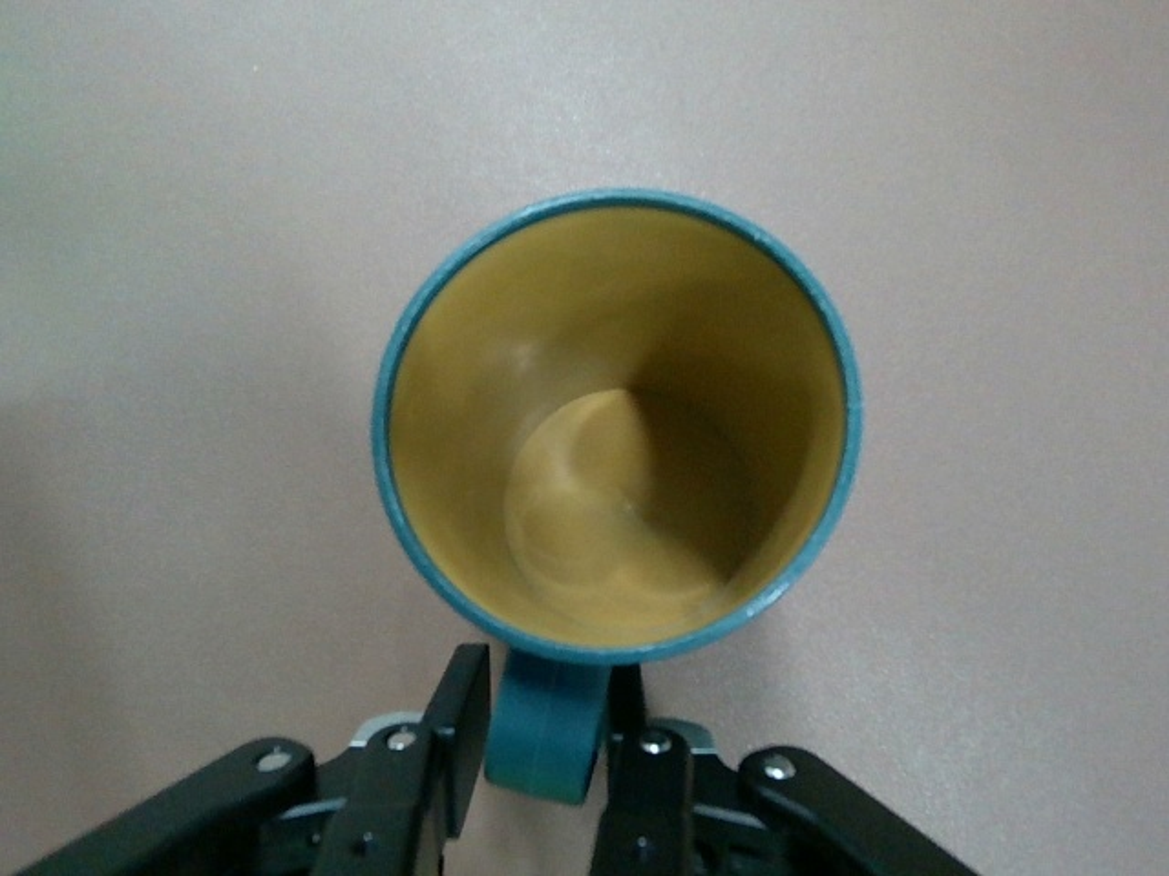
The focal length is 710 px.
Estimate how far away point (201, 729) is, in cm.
19.9
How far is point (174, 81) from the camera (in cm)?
26.0
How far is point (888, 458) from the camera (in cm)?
20.6
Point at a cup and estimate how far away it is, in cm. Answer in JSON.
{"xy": [618, 396], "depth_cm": 21.3}
